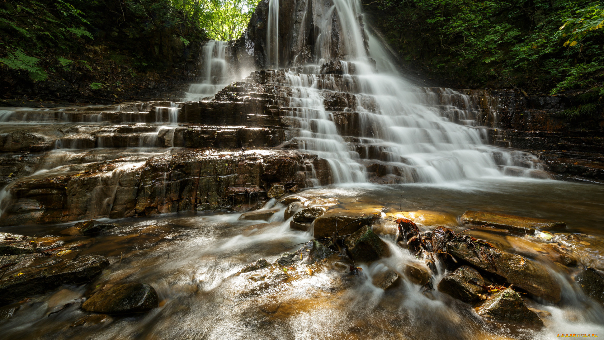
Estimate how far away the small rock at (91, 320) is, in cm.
192.9
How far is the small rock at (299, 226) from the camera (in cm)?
362.9
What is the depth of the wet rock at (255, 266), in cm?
268.4
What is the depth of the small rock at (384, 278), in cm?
232.2
